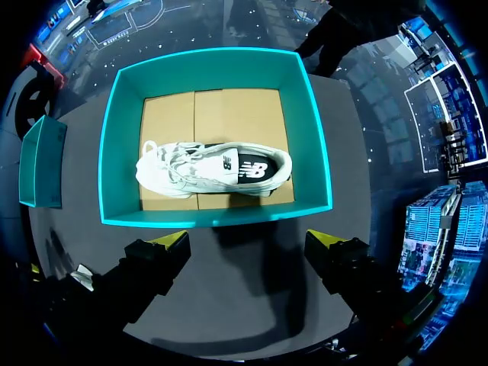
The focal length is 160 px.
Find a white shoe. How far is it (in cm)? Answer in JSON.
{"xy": [213, 168], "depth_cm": 24.0}
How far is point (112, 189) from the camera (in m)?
0.213
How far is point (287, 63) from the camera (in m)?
0.268
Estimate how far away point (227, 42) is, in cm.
117.1
